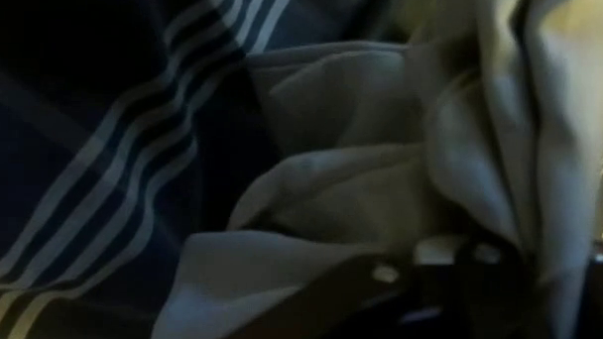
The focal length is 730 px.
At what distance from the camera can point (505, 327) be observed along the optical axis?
0.319 feet

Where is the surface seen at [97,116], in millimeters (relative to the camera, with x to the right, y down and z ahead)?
(-68, -18, 251)

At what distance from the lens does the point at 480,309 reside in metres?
0.103

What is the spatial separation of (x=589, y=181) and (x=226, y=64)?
18.9 centimetres

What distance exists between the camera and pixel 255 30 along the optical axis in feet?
0.949

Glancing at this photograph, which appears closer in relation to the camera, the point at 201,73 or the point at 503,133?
the point at 503,133

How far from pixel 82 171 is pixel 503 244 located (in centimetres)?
16.7

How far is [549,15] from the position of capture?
11.4 centimetres

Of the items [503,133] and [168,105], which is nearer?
[503,133]

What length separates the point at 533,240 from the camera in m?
0.126

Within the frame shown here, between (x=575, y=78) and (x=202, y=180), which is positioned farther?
(x=202, y=180)

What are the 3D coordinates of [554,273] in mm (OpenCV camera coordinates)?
(42, 17, 119)

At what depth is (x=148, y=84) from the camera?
0.857 feet

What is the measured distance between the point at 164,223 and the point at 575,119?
0.198m

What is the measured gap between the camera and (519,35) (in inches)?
4.69

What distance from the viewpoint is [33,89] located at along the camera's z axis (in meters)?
0.232

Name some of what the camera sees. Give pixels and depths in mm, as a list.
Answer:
- grey clothing (550,18): 114 mm

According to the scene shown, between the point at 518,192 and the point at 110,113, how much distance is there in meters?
0.167
